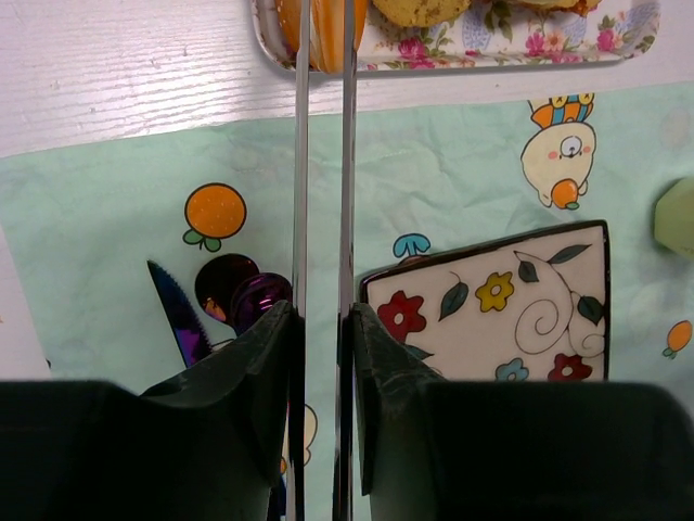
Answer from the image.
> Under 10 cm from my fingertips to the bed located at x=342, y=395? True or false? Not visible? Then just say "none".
none
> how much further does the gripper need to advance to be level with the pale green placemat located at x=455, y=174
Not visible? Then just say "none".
15.7 cm.
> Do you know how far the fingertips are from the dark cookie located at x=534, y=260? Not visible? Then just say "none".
none
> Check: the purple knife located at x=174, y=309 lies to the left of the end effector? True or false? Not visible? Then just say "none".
True.
